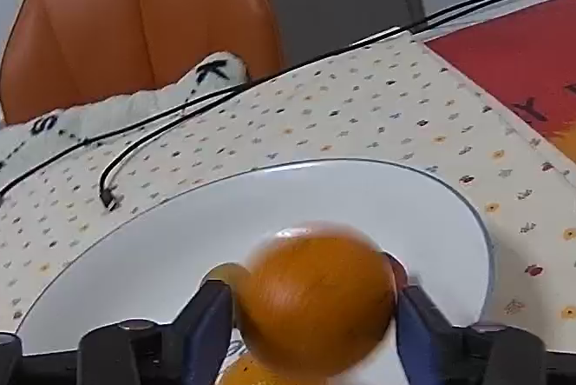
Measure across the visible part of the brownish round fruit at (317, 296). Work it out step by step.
True size: about 3.2 cm
Endpoints: (317, 232), (317, 377)
Size in pixels = 377 - 232 = 145 px
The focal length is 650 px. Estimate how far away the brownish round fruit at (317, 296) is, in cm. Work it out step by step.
Depth = focal length * true size / size in pixels = 650 * 3.2 / 145 = 14.3 cm
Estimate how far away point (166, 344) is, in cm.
10.1
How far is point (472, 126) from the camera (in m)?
0.39
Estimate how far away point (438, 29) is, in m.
0.60
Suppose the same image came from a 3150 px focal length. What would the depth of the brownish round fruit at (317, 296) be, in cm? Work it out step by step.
Depth = focal length * true size / size in pixels = 3150 * 3.2 / 145 = 69.5 cm
